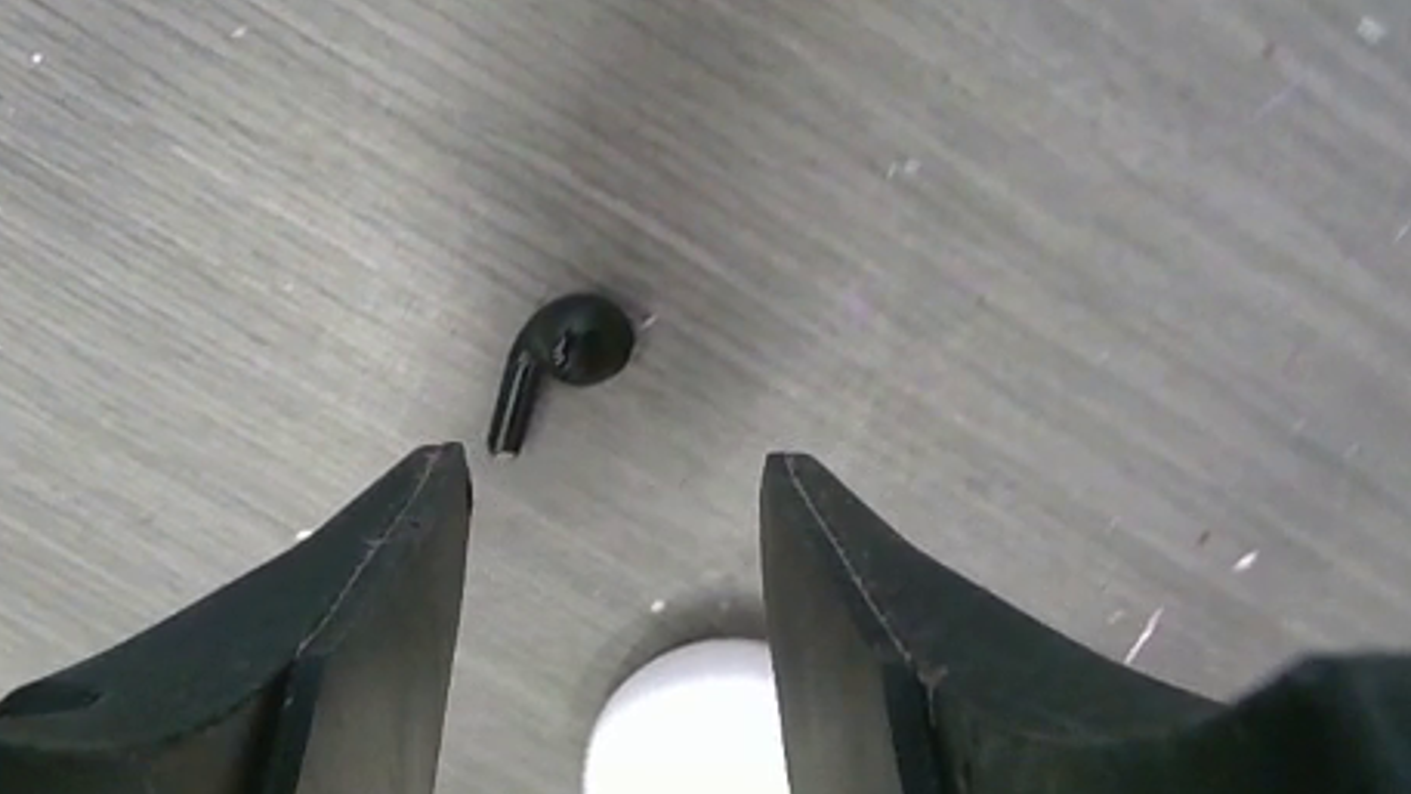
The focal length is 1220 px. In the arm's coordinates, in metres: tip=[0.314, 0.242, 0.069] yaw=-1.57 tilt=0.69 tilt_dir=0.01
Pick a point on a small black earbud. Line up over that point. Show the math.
Small black earbud: at (578, 335)
Going straight down, the gripper lands at: (617, 383)
Error right in the image ~ -0.006 m
Error up in the image ~ 0.009 m
Image right, in the arm's axes = (cos(yaw), sin(yaw)) = (cos(-1.57), sin(-1.57)) = (0.001, -1.000)
Image up, in the arm's axes = (-sin(yaw), cos(yaw)) = (1.000, 0.001)
Move = error right * image right + error up * image up = -0.006 * (0.001, -1.000) + 0.009 * (1.000, 0.001) = (0.009, 0.006) m
New position = tip + move = (0.314, 0.242) + (0.009, 0.006) = (0.323, 0.248) m
Distance to move = sqrt(0.009**2 + 0.006**2) = 0.011 m
Lined up already (within 0.02 m)? 0.011 < 0.02, so yes
